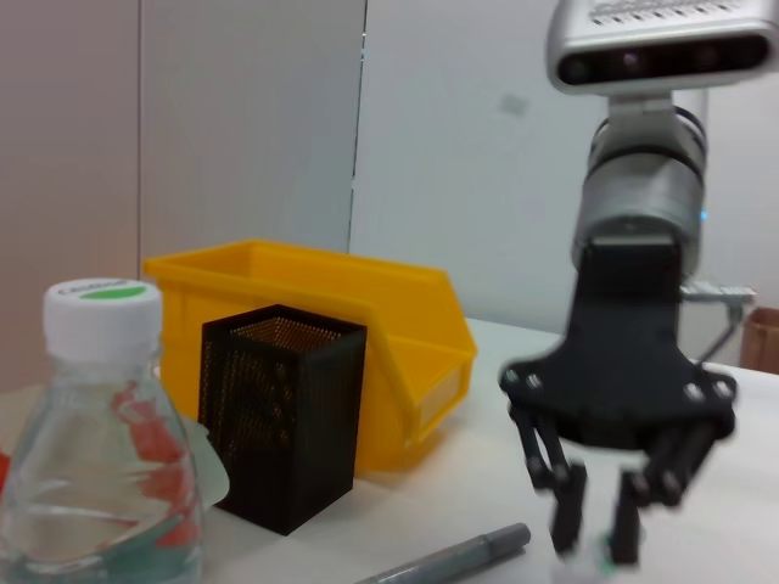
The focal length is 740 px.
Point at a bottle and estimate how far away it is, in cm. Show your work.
Position in the image: (96, 470)
Edges: (23, 430), (185, 430)
Apparent size = 185 - 23 = 162 px
Actual size: about 4.5 cm
Distance from the camera = focal length * actual size / apparent size = 740 * 4.5 / 162 = 20.6 cm
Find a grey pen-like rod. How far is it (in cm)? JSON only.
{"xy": [449, 560], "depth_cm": 39.2}
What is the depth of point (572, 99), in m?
0.862
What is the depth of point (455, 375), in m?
0.556
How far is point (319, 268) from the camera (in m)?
0.618
